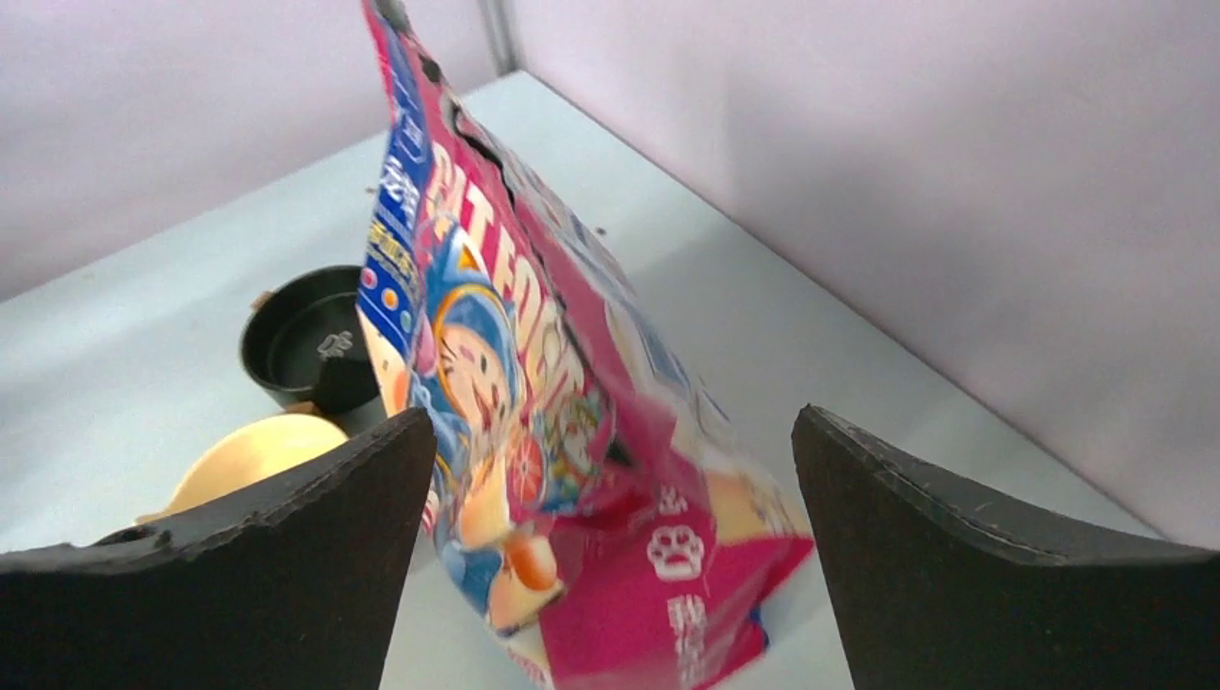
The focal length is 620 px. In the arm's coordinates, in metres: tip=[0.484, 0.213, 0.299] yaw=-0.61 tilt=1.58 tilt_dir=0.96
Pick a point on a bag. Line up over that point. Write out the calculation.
Bag: at (594, 492)
Going straight down, the gripper lands at: (617, 455)
Offset right in the picture ≈ -0.007 m
Offset up in the picture ≈ -0.006 m
Picture right, in the arm's axes = (cos(yaw), sin(yaw)) = (cos(-0.61), sin(-0.61)) = (0.820, -0.573)
Picture up, in the arm's axes = (-sin(yaw), cos(yaw)) = (0.573, 0.820)
Move = offset right × picture right + offset up × picture up = -0.007 × (0.820, -0.573) + (-0.006) × (0.573, 0.820) = (-0.009, -0.001) m
New position = tip + move = (0.484, 0.213) + (-0.009, -0.001) = (0.475, 0.212) m
Distance to move = √((-0.009)² + (-0.001)²) = 0.009 m
Lined up before moving (within 0.02 m)? 0.009 < 0.02, so yes
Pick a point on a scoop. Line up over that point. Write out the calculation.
Scoop: at (281, 442)
Going straight down, the gripper lands at: (617, 455)
Offset right in the picture ≈ -0.256 m
Offset up in the picture ≈ 0.148 m
Picture right, in the arm's axes = (cos(yaw), sin(yaw)) = (cos(-0.61), sin(-0.61)) = (0.820, -0.573)
Picture up, in the arm's axes = (-sin(yaw), cos(yaw)) = (0.573, 0.820)
Move = offset right × picture right + offset up × picture up = -0.256 × (0.820, -0.573) + 0.148 × (0.573, 0.820) = (-0.125, 0.268) m
New position = tip + move = (0.484, 0.213) + (-0.125, 0.268) = (0.359, 0.481) m
Distance to move = √((-0.125)² + 0.268²) = 0.296 m
Lined up before moving (within 0.02 m)? 0.296 ≥ 0.02, so no
